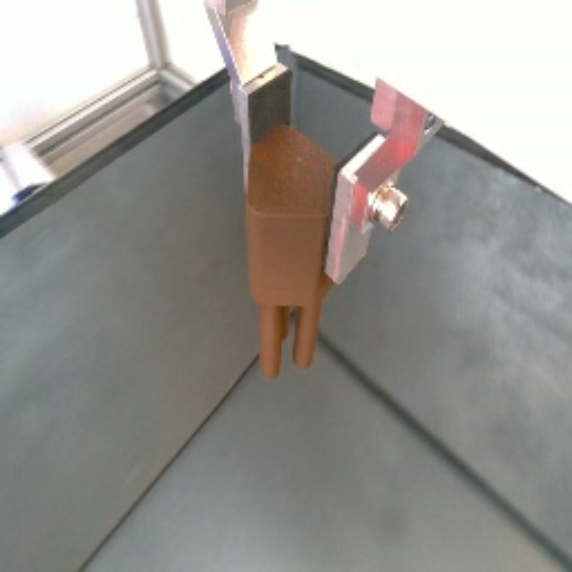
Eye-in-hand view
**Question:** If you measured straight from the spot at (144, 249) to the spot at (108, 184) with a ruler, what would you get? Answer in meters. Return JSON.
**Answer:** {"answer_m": 0.053}

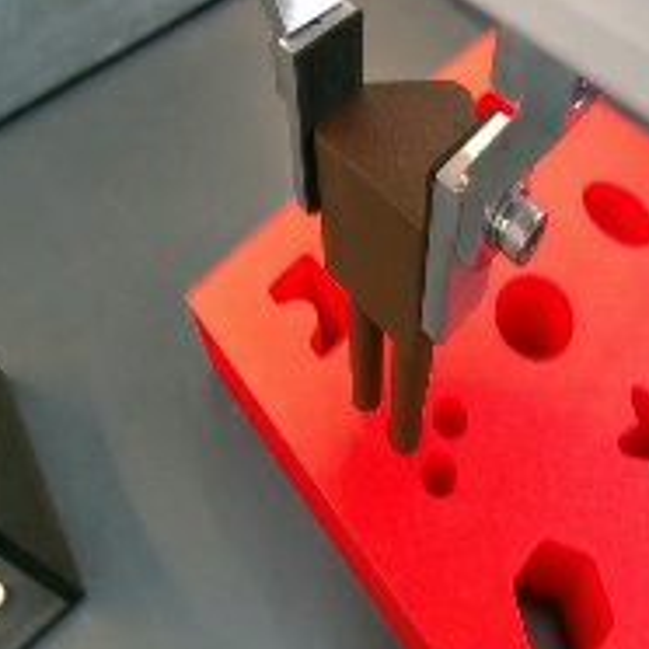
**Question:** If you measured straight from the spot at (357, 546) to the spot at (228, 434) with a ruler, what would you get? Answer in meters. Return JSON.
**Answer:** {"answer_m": 0.104}

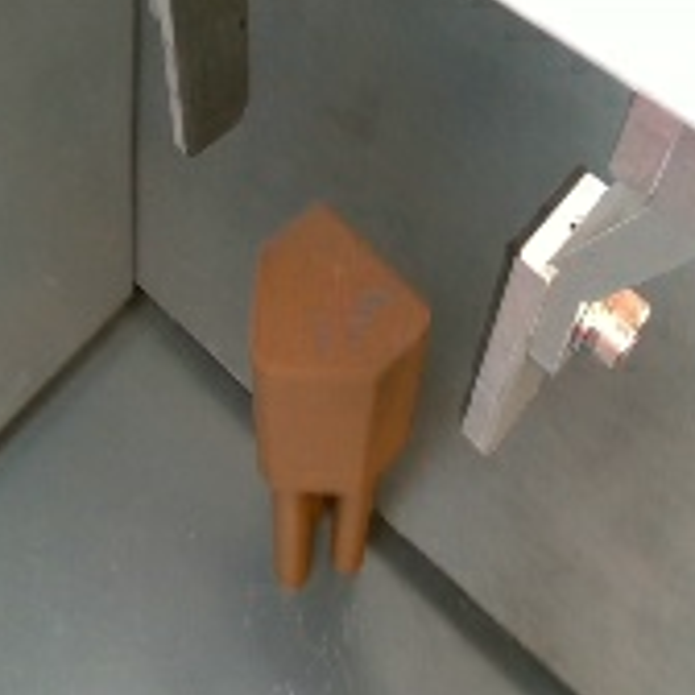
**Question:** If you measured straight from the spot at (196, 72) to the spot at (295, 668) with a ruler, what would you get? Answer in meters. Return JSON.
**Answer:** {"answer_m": 0.145}

